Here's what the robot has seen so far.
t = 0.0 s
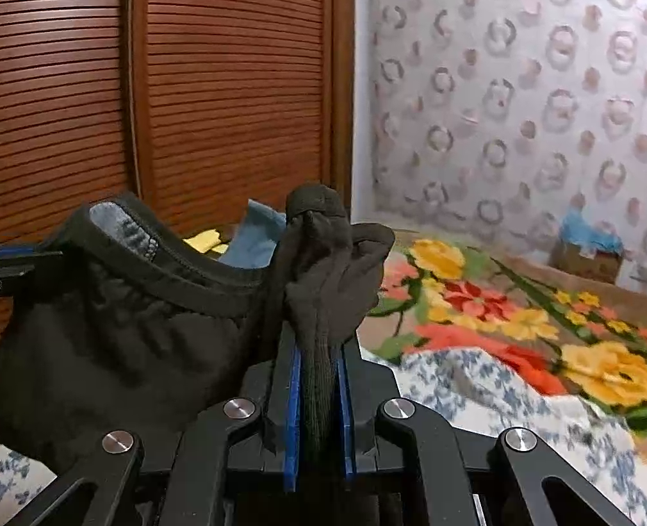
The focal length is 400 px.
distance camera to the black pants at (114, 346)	15.4 cm
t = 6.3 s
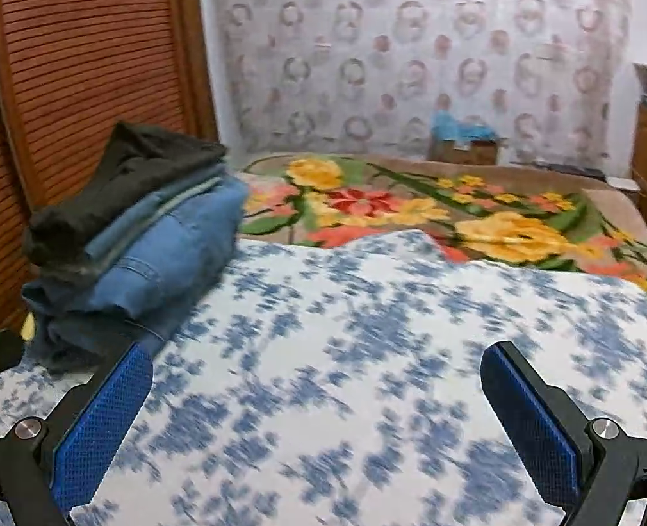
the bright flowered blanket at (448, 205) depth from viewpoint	115.4 cm
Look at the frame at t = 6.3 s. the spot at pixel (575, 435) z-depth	7.2 cm
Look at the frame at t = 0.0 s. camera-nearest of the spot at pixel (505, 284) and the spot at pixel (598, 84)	the spot at pixel (505, 284)
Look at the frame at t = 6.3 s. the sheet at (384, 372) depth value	36.3 cm
